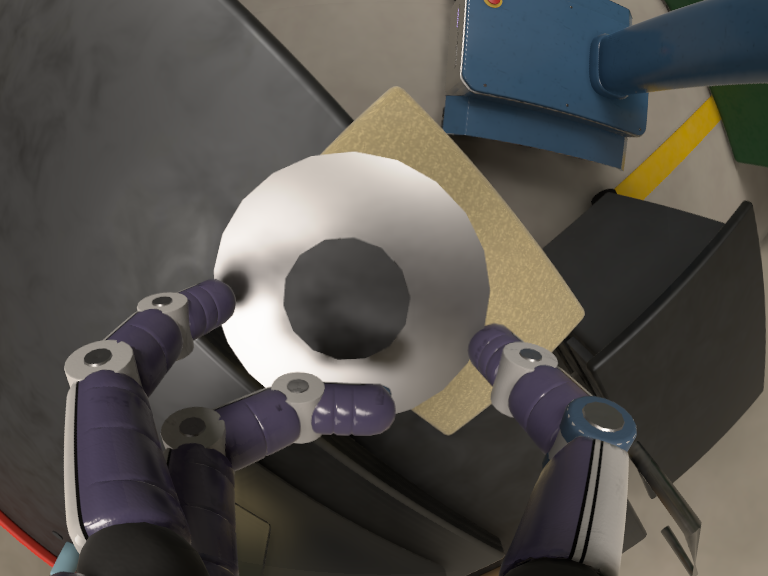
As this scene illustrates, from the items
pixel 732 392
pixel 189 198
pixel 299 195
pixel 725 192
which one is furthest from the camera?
pixel 725 192

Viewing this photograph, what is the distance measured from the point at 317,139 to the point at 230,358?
0.589 feet

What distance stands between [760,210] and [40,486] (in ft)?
9.239

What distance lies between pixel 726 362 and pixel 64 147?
1.213m

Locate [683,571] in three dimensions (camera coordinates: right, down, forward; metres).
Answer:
(1.000, 0.946, 0.649)

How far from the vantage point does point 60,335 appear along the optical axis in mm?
284

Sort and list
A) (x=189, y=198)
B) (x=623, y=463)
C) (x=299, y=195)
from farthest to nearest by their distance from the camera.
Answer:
(x=189, y=198), (x=299, y=195), (x=623, y=463)

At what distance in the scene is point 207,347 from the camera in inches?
10.06

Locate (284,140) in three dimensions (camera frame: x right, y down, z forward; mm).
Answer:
(-72, -107, 244)

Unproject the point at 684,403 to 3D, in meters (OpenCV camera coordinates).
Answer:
(0.698, 0.268, 0.615)

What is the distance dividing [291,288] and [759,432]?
1.653m

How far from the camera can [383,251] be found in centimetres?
11.8

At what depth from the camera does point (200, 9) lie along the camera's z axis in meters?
0.199

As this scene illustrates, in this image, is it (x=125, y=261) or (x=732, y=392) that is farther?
(x=732, y=392)

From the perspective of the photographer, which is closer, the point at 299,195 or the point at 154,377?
the point at 154,377

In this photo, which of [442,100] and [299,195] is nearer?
[299,195]

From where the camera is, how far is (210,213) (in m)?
0.258

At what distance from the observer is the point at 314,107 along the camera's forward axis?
0.237 metres

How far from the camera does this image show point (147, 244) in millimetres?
261

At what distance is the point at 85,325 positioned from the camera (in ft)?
0.926

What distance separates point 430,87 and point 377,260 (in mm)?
1027

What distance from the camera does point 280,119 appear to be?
0.238 metres

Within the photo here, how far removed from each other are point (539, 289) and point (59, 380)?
528mm
